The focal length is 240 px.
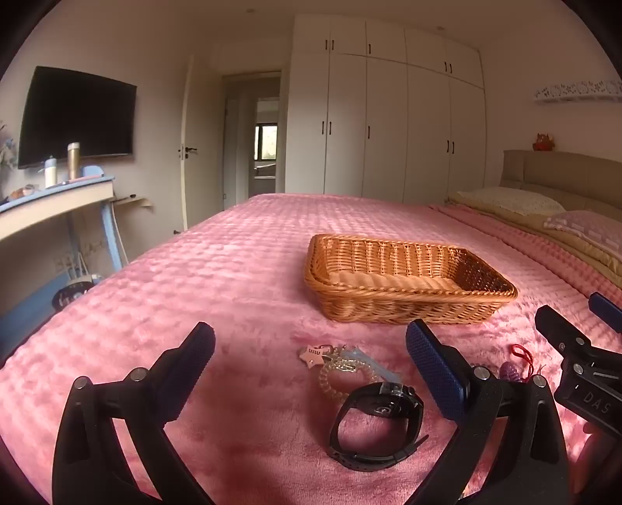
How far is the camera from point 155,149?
1.555m

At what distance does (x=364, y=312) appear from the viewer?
0.261 metres

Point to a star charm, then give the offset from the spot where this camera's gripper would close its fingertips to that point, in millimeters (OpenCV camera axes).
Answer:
(311,354), offset (1, 57, 80)

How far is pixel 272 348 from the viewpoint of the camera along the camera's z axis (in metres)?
0.226

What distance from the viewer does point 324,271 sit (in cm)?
35.8

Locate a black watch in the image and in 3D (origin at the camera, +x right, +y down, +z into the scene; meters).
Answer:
[375,423], at (0.049, 0.127, 0.146)

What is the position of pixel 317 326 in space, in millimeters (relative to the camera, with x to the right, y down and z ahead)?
(8, 80, 266)

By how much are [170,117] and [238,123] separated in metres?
2.080

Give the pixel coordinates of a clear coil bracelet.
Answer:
(330,379)

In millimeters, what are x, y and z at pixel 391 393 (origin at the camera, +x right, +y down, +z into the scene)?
(54, 92, 136)

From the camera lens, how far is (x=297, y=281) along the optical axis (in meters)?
0.368

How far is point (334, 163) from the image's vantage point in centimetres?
205.6

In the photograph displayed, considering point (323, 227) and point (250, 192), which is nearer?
point (323, 227)

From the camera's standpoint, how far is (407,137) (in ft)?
6.329

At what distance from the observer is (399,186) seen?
6.920ft

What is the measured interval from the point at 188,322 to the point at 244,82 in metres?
3.535

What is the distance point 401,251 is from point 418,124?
6.974 feet

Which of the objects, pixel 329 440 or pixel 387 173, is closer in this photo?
pixel 329 440

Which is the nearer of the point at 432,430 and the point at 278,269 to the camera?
the point at 432,430

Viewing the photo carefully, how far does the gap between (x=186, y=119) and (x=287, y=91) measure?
0.988m
